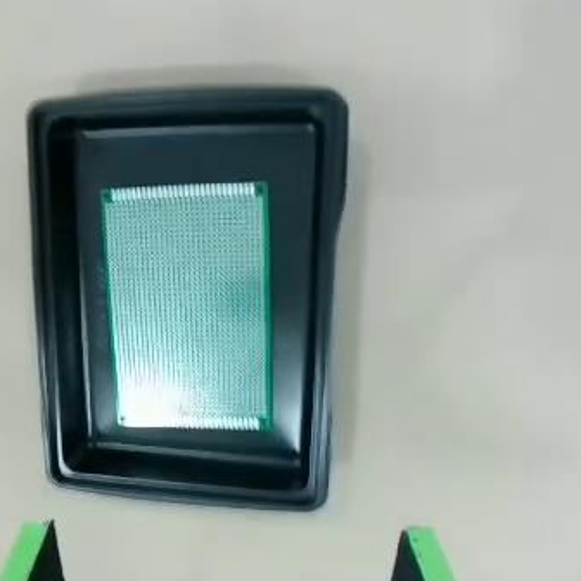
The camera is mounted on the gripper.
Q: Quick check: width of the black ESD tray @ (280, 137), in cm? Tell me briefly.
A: To fit around the black ESD tray @ (280, 137), the fingers should spread 13.3 cm.
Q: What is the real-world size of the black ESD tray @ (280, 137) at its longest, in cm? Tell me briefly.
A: The longest side of the black ESD tray @ (280, 137) is approximately 18.8 cm.
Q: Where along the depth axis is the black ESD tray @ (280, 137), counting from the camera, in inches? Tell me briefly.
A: Seen from the camera, the black ESD tray @ (280, 137) lies at a depth of 10.4 in.
